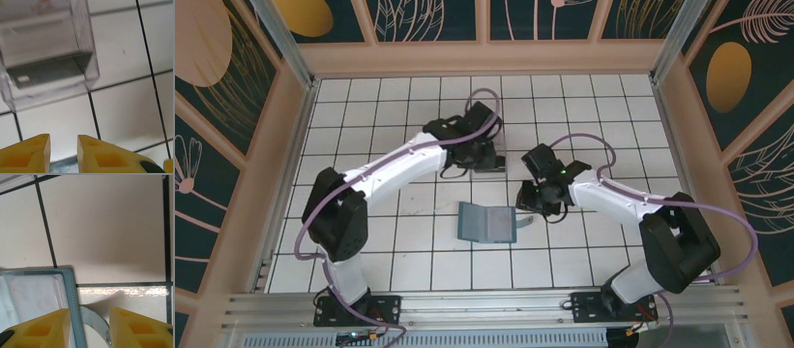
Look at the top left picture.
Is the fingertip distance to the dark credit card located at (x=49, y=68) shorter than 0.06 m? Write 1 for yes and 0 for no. 0
